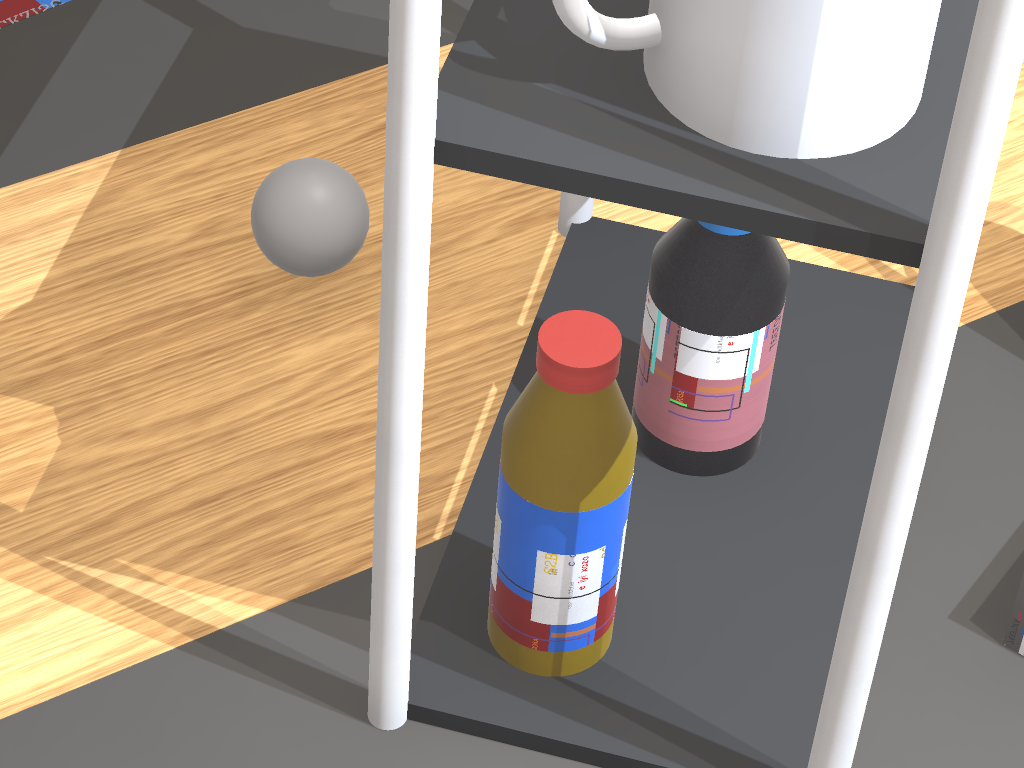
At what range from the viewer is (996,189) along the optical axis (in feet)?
4.17

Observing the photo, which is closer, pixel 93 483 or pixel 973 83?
pixel 973 83

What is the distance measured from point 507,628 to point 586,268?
237mm

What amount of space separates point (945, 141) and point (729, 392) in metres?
0.26

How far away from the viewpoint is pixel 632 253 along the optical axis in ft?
3.96

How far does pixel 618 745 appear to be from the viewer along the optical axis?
100.2 cm

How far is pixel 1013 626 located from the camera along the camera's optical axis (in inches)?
41.43

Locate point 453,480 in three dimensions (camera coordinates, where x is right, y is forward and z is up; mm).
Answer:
(-25, 1110, -41)

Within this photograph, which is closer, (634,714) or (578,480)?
(578,480)

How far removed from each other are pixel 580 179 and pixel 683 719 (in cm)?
28.3

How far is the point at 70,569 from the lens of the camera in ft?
3.49

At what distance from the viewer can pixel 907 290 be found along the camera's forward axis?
1199mm

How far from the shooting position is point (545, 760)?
100.8 cm

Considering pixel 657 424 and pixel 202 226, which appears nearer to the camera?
pixel 657 424

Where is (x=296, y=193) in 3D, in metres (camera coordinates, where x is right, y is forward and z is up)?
(-0.096, 1.160, 0.084)

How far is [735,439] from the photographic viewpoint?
109.6 cm

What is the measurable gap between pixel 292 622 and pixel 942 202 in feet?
1.25
